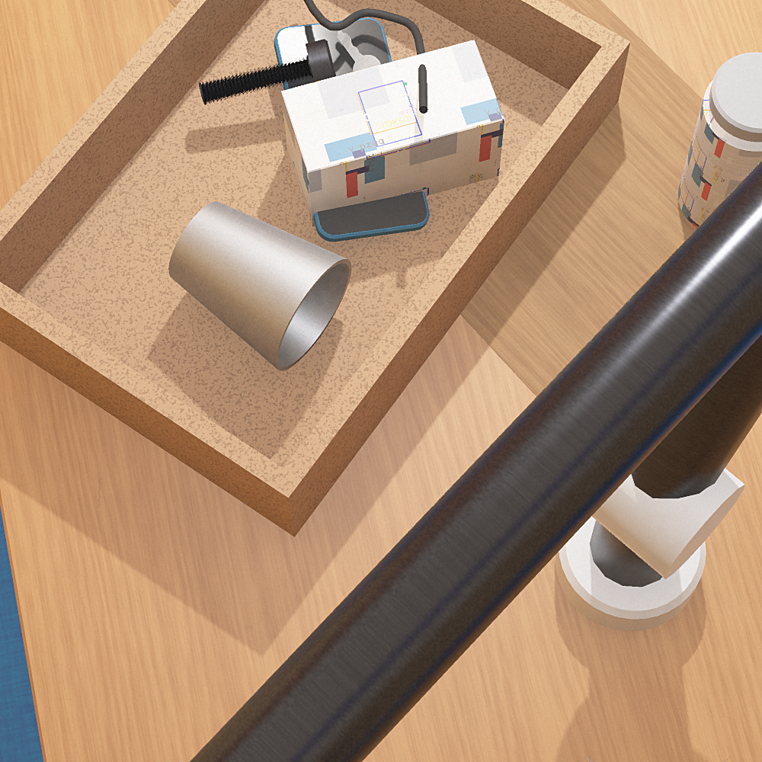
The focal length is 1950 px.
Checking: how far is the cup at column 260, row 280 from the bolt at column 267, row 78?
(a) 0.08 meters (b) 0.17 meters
b
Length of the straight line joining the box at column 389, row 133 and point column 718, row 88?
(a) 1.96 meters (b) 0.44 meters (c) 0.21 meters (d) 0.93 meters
c
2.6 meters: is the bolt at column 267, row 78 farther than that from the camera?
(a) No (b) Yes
a
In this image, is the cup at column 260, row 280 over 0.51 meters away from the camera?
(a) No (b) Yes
b
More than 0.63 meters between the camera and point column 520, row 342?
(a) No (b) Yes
b
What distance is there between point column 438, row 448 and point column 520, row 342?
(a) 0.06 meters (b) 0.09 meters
b
